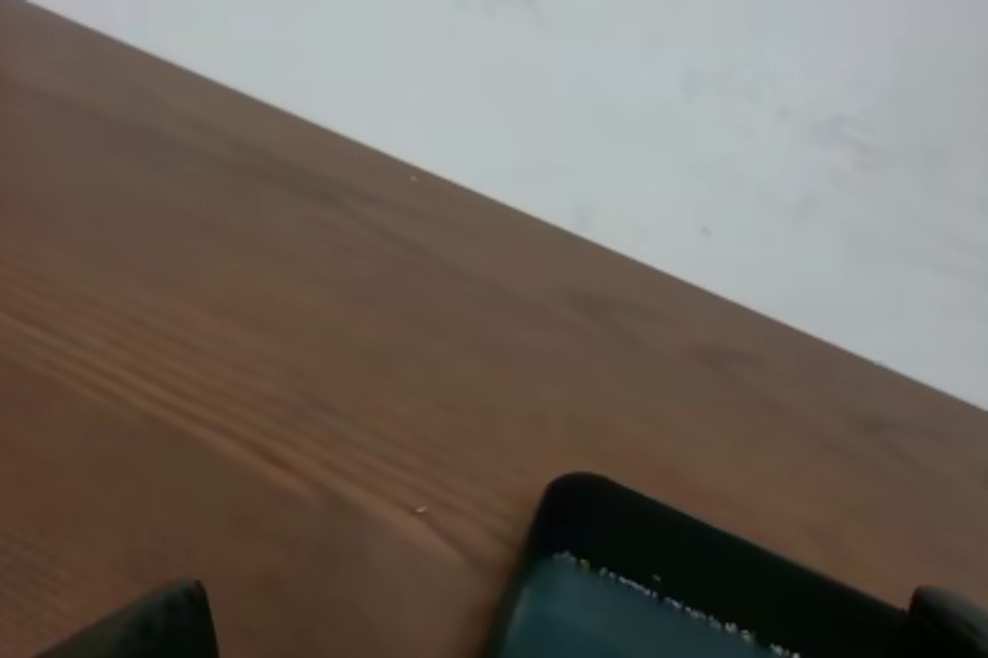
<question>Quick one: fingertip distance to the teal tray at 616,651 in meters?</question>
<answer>Approx. 0.226m</answer>
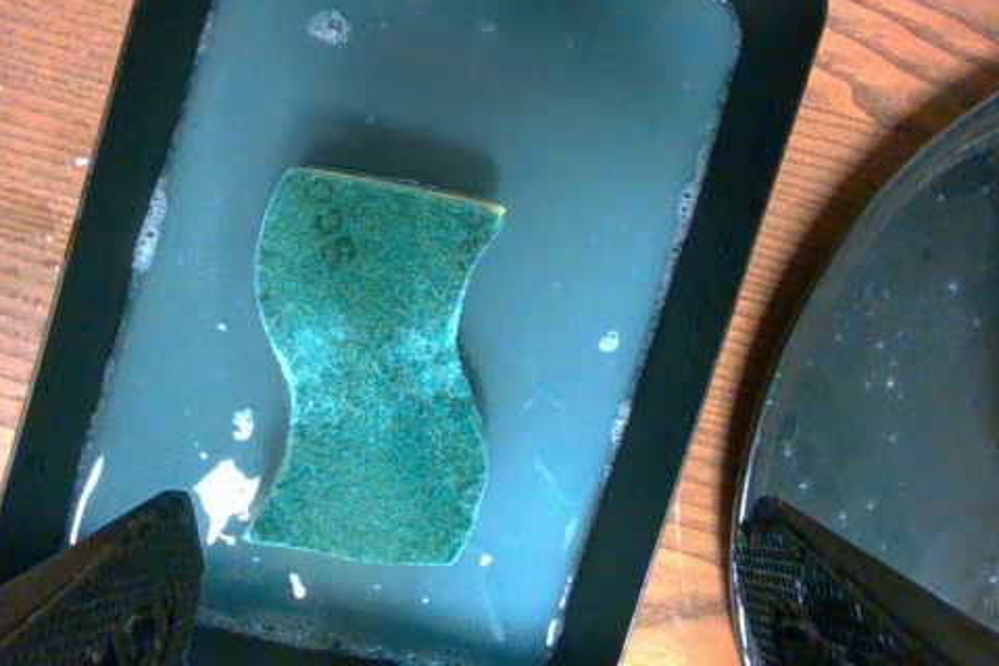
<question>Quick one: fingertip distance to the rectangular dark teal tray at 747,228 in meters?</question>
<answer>Approx. 0.165m</answer>
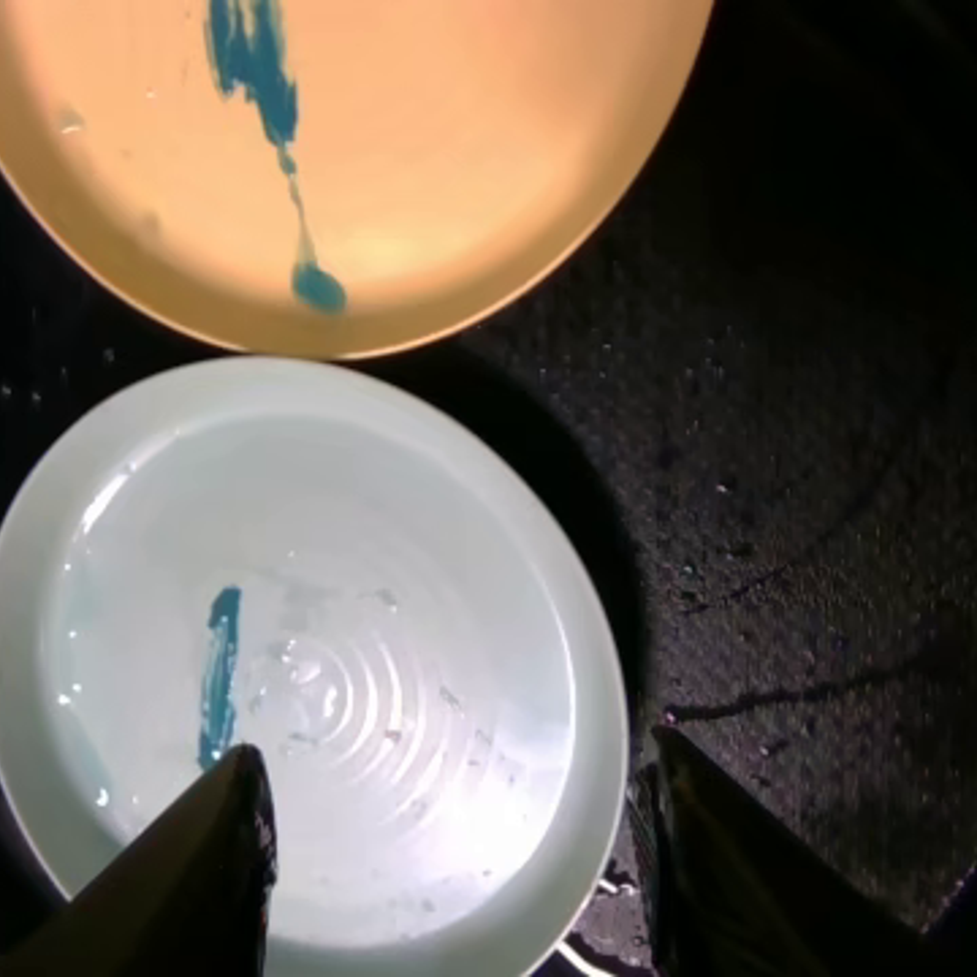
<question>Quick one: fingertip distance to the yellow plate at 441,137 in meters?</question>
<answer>Approx. 0.163m</answer>
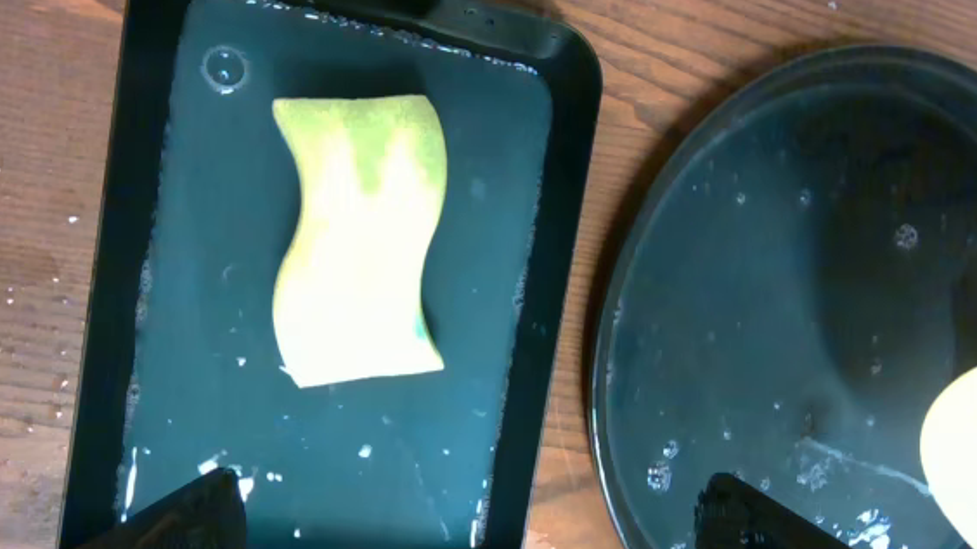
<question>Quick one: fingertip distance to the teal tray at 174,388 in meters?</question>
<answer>Approx. 0.200m</answer>
